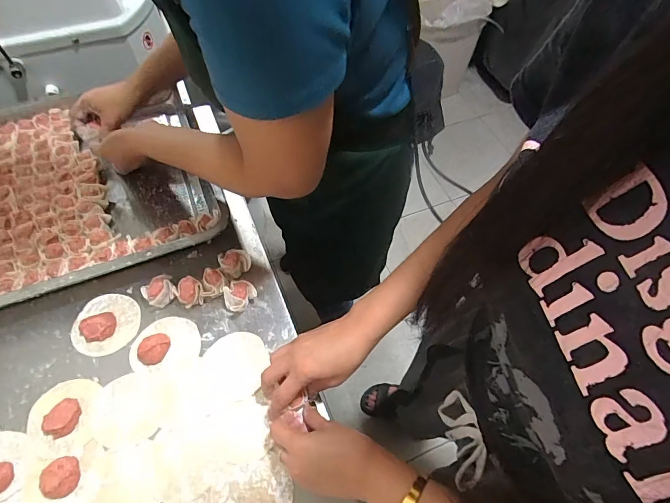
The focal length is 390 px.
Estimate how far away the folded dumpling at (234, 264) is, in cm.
54.3
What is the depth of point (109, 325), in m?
0.494
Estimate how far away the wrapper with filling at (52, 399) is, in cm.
44.7
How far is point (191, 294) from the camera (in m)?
0.503
